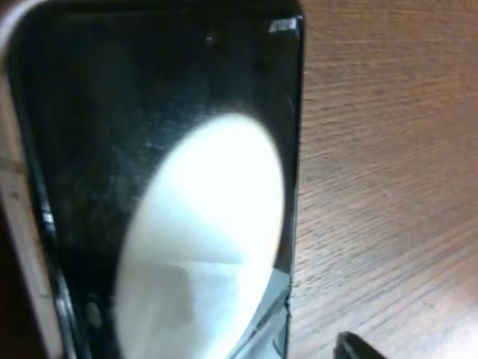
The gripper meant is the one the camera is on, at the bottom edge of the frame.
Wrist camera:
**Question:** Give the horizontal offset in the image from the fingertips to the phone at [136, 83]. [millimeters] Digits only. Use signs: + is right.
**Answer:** -13

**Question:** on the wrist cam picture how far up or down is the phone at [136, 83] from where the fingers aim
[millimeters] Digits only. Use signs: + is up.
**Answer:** 62

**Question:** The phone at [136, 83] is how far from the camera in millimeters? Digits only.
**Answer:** 59

